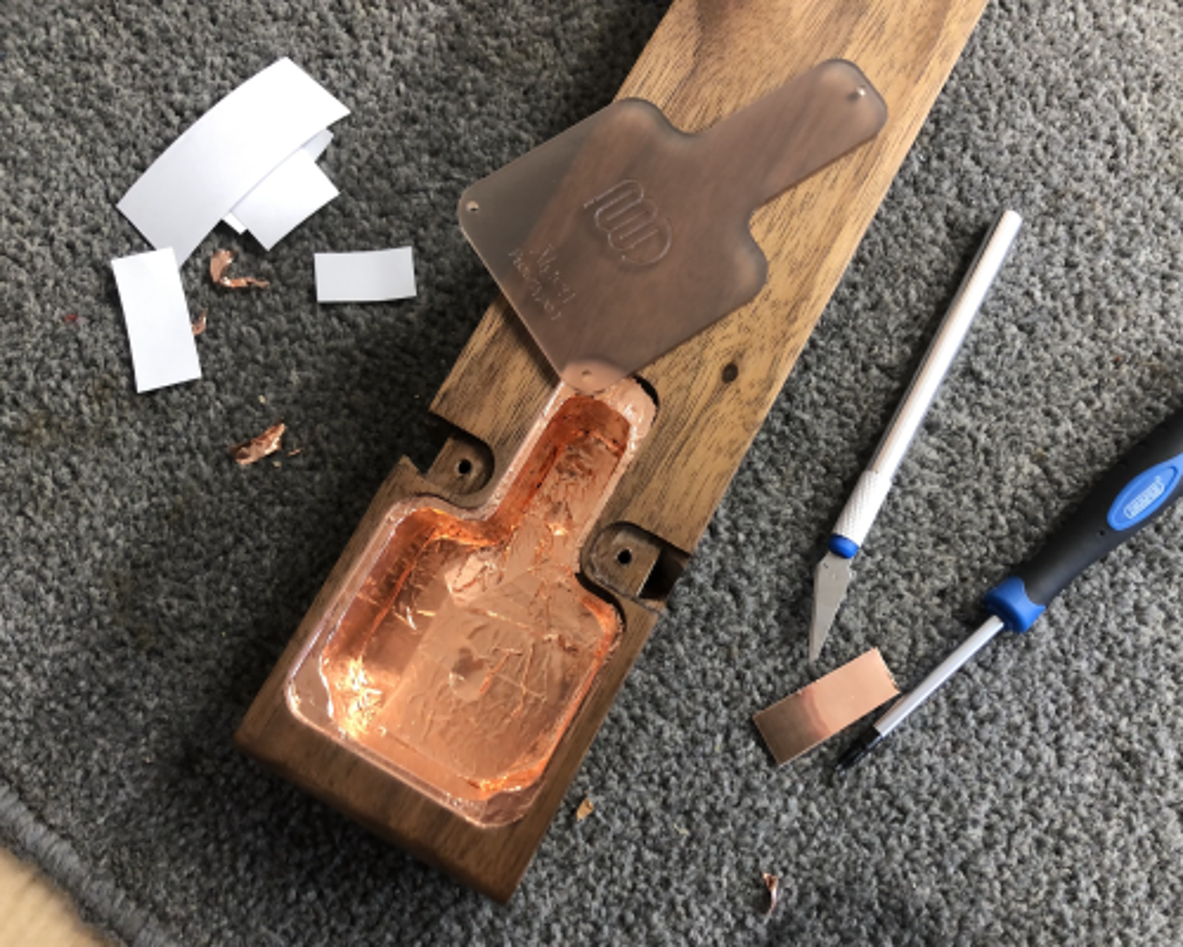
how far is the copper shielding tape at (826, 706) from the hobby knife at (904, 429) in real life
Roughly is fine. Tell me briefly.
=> About 0.09 metres.
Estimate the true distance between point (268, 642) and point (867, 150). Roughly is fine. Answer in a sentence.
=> The distance is about 0.22 metres.
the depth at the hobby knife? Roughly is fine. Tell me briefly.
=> Estimated at 0.40 metres.
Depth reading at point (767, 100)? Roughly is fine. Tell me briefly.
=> Approximately 0.37 metres.
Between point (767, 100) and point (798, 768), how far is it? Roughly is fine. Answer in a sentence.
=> My estimate is 0.19 metres.
